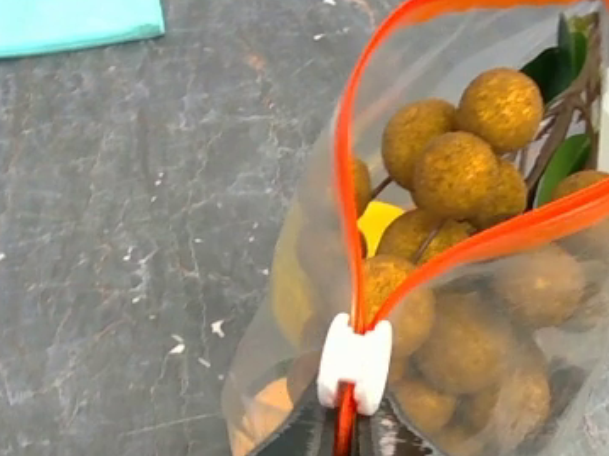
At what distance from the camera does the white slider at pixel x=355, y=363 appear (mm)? ~112 millimeters
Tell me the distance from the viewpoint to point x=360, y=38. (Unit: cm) ~53.8 centimeters
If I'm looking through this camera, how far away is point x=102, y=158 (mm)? ~459 millimeters
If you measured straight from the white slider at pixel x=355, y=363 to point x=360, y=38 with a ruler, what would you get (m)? ~0.460 meters
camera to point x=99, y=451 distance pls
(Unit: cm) ~33.4 centimeters
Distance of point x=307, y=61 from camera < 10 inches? no
